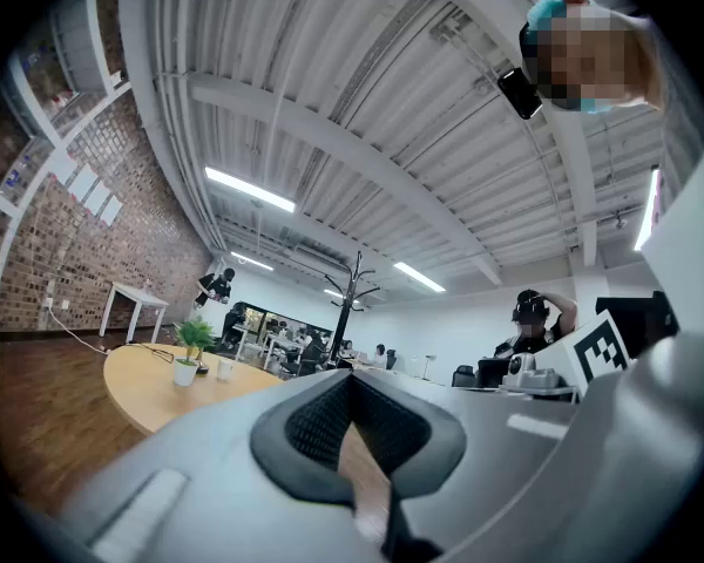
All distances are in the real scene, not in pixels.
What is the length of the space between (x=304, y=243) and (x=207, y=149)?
8.901 ft

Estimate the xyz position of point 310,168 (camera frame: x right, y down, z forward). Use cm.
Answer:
(-54.8, -149.7, 209.2)

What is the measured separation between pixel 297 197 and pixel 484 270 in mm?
3383

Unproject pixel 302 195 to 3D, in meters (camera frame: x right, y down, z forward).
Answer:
(-0.792, -1.378, 2.625)

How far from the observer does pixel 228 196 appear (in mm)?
2448

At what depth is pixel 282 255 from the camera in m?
4.296

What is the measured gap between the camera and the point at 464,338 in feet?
10.763

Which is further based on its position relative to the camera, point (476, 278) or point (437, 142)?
point (476, 278)

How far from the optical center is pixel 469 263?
3198 mm

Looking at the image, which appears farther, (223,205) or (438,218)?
(223,205)

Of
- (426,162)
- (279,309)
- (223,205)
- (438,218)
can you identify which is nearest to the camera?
(426,162)

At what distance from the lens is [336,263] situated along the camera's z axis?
4.195m

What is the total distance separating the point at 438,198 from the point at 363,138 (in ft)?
3.919

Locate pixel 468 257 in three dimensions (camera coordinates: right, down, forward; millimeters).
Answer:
(1764, -364, 2414)

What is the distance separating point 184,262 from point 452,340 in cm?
636.3

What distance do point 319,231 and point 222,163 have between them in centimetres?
201.4

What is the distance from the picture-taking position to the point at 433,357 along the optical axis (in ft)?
10.219

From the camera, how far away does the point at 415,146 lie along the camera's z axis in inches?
59.51

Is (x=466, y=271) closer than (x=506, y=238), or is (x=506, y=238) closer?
(x=506, y=238)

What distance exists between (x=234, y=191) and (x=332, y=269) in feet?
8.550

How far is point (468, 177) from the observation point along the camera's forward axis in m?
1.640

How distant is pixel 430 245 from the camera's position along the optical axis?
10.198 ft

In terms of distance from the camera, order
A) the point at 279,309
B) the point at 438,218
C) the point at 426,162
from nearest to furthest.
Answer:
the point at 426,162
the point at 438,218
the point at 279,309
